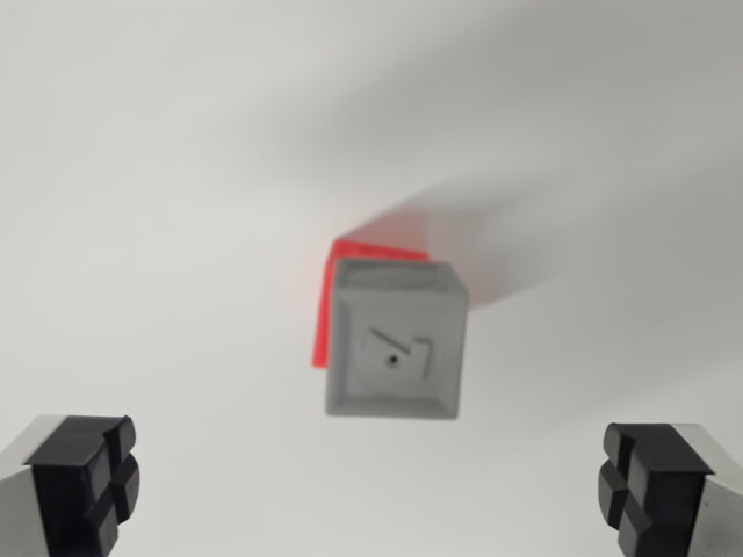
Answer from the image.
the grey cube width (real) = 0.051m
camera-to-white tabletop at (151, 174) distance = 0.316m
